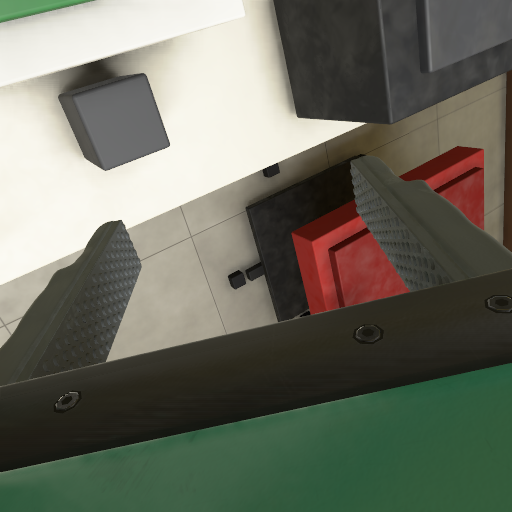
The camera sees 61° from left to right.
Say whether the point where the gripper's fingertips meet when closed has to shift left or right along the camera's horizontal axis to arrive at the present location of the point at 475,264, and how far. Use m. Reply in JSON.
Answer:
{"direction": "right", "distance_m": 0.054}

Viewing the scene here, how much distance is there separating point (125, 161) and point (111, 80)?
0.088 meters

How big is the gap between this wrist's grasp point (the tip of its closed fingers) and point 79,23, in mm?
243

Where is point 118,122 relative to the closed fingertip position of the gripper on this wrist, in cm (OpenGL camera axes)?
(-12.7, 11.3, -23.8)

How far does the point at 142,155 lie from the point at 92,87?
0.077 m

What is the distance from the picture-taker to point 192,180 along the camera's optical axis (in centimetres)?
58.7

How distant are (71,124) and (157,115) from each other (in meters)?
0.109

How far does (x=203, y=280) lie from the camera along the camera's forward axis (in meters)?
1.520

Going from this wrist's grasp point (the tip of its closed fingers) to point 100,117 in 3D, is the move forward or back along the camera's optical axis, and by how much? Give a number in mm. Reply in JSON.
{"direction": "forward", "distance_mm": 229}

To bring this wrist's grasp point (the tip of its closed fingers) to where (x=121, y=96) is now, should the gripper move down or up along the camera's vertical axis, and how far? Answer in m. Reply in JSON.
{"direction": "up", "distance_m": 0.136}

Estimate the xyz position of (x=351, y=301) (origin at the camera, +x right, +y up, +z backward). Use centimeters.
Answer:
(24.8, -11.8, -113.1)

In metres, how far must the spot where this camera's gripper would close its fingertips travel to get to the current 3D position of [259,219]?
1.304

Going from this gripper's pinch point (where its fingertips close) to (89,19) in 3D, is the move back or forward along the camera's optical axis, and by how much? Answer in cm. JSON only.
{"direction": "forward", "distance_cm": 14.1}

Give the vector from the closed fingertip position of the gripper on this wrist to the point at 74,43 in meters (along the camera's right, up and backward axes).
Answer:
(-0.129, 0.142, -0.141)

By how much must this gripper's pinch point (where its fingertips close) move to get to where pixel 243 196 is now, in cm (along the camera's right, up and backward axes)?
(-3.7, 18.8, -131.6)

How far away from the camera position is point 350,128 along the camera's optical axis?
27.41 inches

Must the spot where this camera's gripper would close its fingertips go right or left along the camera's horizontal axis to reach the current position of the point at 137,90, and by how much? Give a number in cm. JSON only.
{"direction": "left", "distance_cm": 10.9}

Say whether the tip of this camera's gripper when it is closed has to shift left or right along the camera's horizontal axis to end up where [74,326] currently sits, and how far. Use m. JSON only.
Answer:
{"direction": "left", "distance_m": 0.046}

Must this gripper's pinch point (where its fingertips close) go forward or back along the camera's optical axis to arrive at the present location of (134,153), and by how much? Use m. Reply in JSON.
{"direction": "forward", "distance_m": 0.255}

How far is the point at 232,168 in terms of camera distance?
61.2 cm
